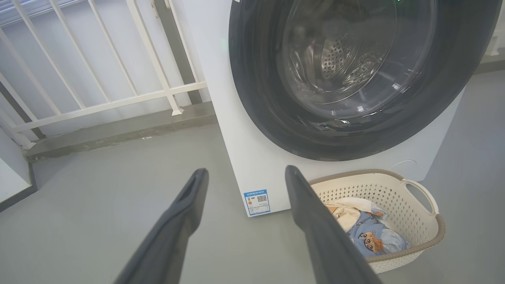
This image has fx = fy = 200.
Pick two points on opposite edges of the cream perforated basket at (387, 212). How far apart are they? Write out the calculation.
True size: about 22.0 cm
Endpoints: (356, 171), (419, 254)
Size in pixels = sqrt((419 - 356)^2 + (254 - 171)^2) = 104 px
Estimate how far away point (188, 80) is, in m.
1.064
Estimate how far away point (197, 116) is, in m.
1.084
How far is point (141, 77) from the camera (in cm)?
101.9
